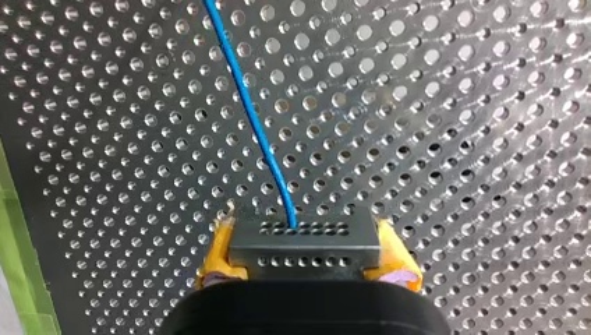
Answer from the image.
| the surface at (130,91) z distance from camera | 30.7 centimetres |
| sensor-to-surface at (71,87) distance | 31.4 centimetres |
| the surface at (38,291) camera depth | 39.2 centimetres |
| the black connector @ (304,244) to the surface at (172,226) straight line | 25.2 centimetres |
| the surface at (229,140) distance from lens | 30.8 centimetres |
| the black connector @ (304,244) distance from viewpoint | 11.1 centimetres |
